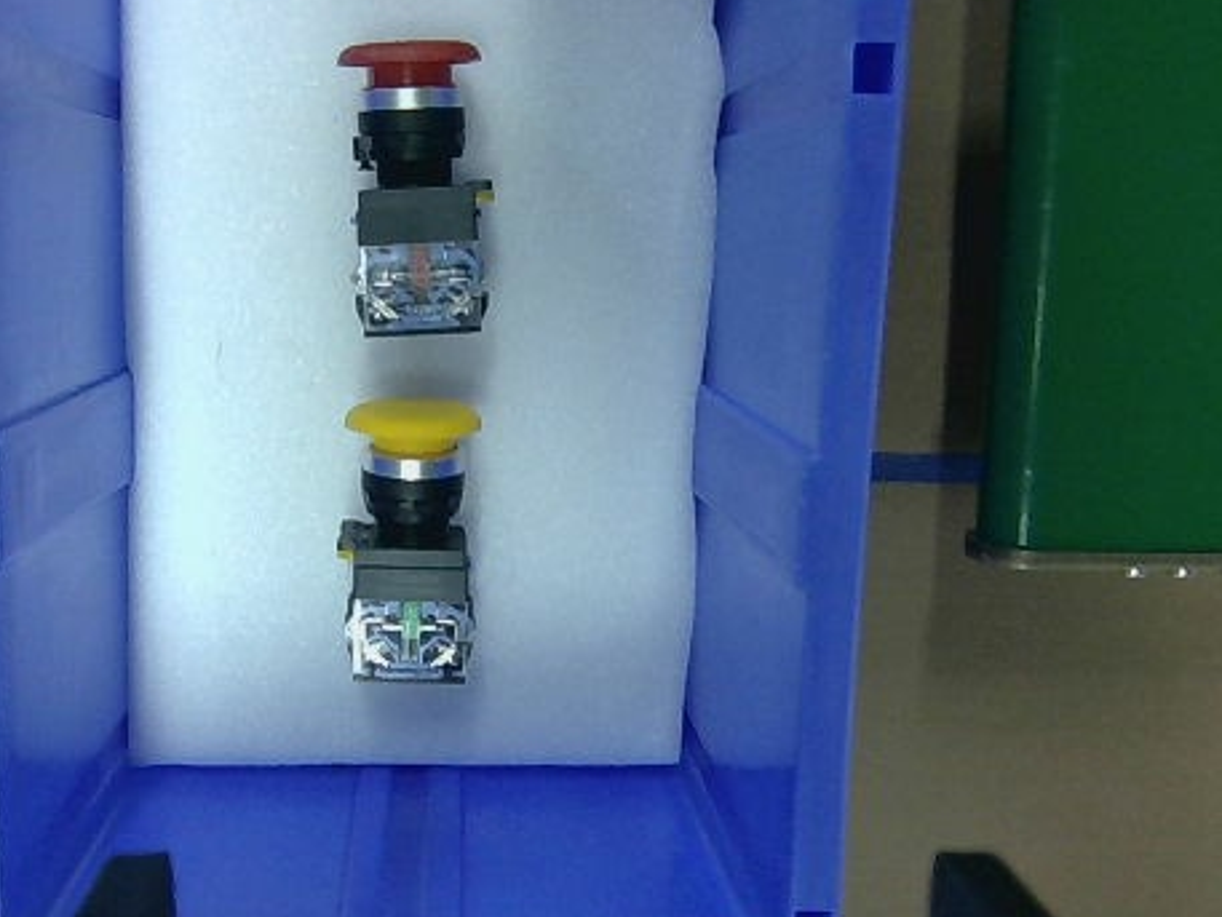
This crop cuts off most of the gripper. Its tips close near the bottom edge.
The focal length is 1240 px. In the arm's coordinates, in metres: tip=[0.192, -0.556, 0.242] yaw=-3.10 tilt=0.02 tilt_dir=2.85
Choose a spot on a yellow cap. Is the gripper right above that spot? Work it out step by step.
Yellow cap: at (410, 429)
Going straight down, the gripper lands at: (498, 537)
Offset right in the picture ≈ -0.024 m
Offset up in the picture ≈ 0.037 m
Picture right, in the arm's axes = (cos(yaw), sin(yaw)) = (cos(-3.10), sin(-3.10)) = (-0.999, -0.042)
Picture up, in the arm's axes = (-sin(yaw), cos(yaw)) = (0.042, -0.999)
Move = offset right * picture right + offset up * picture up = -0.024 * (-0.999, -0.042) + 0.037 * (0.042, -0.999) = (0.026, -0.036) m
Goal = tip + move = (0.192, -0.556) + (0.026, -0.036) = (0.218, -0.592) m
Length of the move = sqrt(0.026^2 + (-0.036)^2) = 0.044 m
Lined up (within 0.02 m)? 0.044 >= 0.02, so no
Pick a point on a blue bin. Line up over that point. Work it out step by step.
Blue bin: at (362, 902)
Going straight down, the gripper lands at: (498, 537)
Offset right in the picture ≈ -0.038 m
Offset up in the picture ≈ -0.081 m
Picture right, in the arm's axes = (cos(yaw), sin(yaw)) = (cos(-3.10), sin(-3.10)) = (-0.999, -0.042)
Picture up, in the arm's axes = (-sin(yaw), cos(yaw)) = (0.042, -0.999)
Move = offset right * picture right + offset up * picture up = -0.038 * (-0.999, -0.042) + (-0.081) * (0.042, -0.999) = (0.035, 0.083) m
Goal = tip + move = (0.192, -0.556) + (0.035, 0.083) = (0.227, -0.473) m
Length of the move = sqrt(0.035^2 + 0.083^2) = 0.090 m
Lined up to begin with (within 0.02 m)? 0.090 >= 0.02, so no
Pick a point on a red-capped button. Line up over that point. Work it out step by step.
Red-capped button: at (402, 65)
Going straight down, the gripper lands at: (498, 537)
Offset right in the picture ≈ -0.024 m
Offset up in the picture ≈ 0.132 m
Picture right, in the arm's axes = (cos(yaw), sin(yaw)) = (cos(-3.10), sin(-3.10)) = (-0.999, -0.042)
Picture up, in the arm's axes = (-sin(yaw), cos(yaw)) = (0.042, -0.999)
Move = offset right * picture right + offset up * picture up = -0.024 * (-0.999, -0.042) + 0.132 * (0.042, -0.999) = (0.030, -0.131) m
Goal = tip + move = (0.192, -0.556) + (0.030, -0.131) = (0.222, -0.687) m
Length of the move = sqrt(0.030^2 + (-0.131)^2) = 0.134 m
Lined up to begin with (within 0.02 m)? 0.134 >= 0.02, so no
